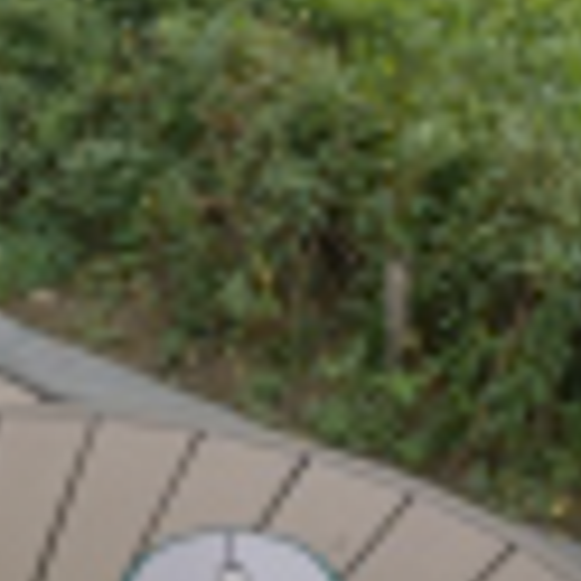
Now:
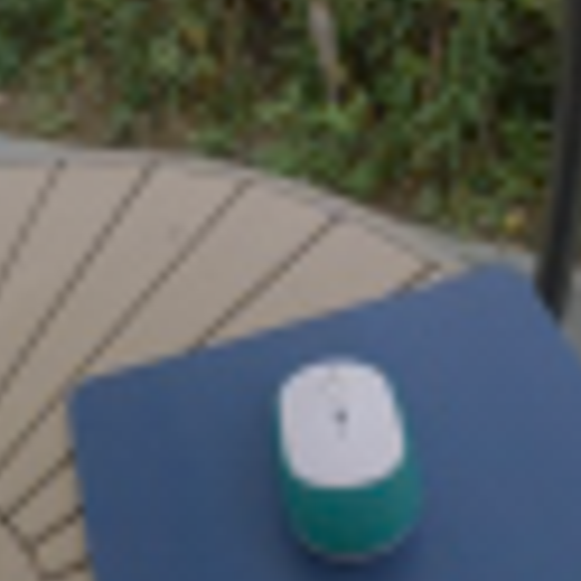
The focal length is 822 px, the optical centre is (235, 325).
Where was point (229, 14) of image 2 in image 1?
[302, 257]
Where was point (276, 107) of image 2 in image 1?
[337, 363]
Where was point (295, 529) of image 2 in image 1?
out of view
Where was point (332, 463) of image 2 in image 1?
out of view
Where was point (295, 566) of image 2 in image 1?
out of view
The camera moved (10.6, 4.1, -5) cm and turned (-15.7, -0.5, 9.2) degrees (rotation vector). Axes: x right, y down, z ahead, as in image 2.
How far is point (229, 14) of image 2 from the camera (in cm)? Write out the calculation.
Same point in image 1: (302, 257)
Lens distortion: too large to triangulate
Estimated depth ≈ 166.6 cm
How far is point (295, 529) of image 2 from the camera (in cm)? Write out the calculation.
Same point in image 1: out of view, so can't triangulate
Estimated depth ≈ 34.4 cm
